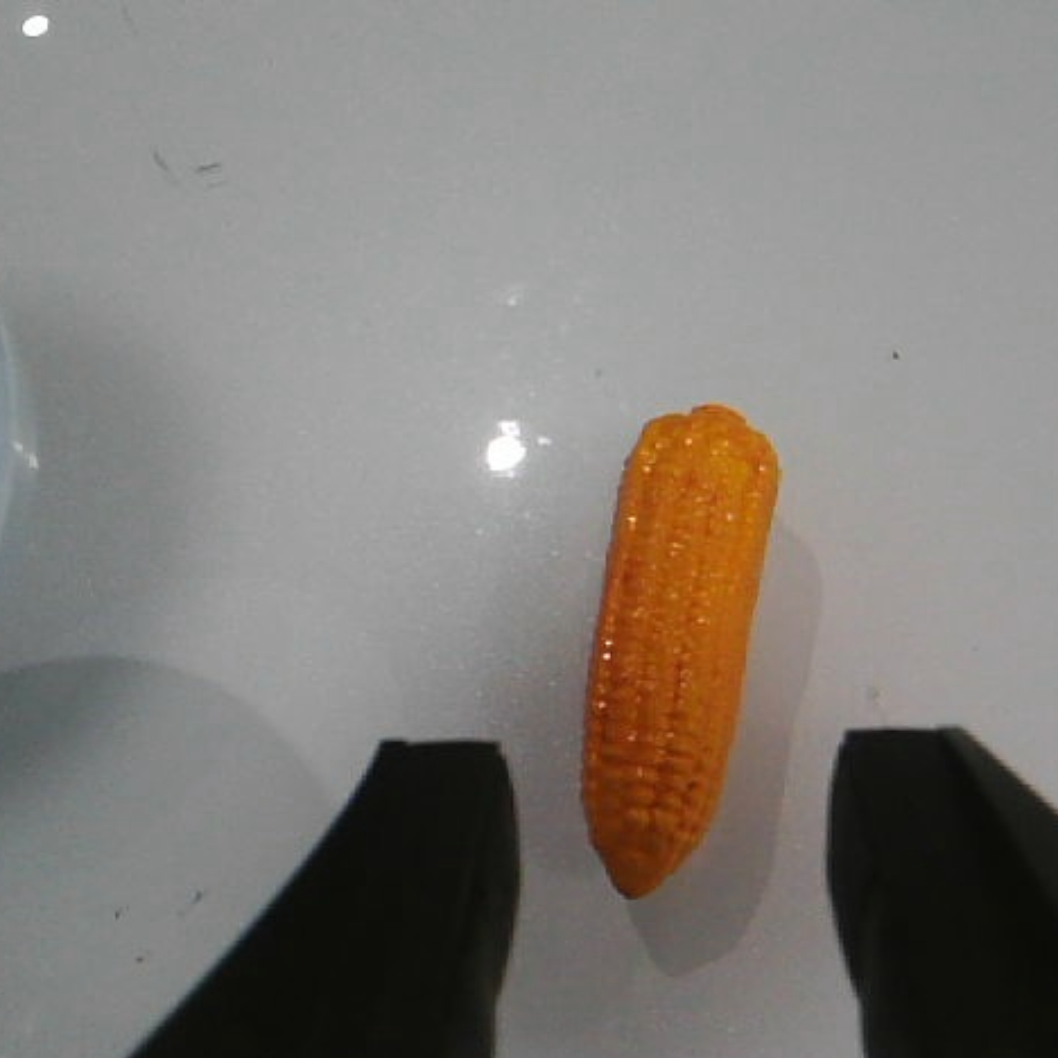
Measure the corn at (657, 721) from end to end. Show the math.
True size: about 13.7 cm
Edges: (627, 896), (712, 406)
Size in the image = sqrt((712 - 627)^2 + (896 - 406)^2) = 497 px
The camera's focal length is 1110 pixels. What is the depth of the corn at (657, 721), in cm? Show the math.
Distance from the camera = focal length * true size / size in the image = 1110 * 13.7 / 497 = 30.6 cm
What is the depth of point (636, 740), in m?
0.275
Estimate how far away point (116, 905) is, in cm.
31.5
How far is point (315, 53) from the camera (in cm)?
46.6
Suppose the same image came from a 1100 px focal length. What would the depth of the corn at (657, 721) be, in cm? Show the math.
Distance from the camera = focal length * true size / size in the image = 1100 * 13.7 / 497 = 30.3 cm
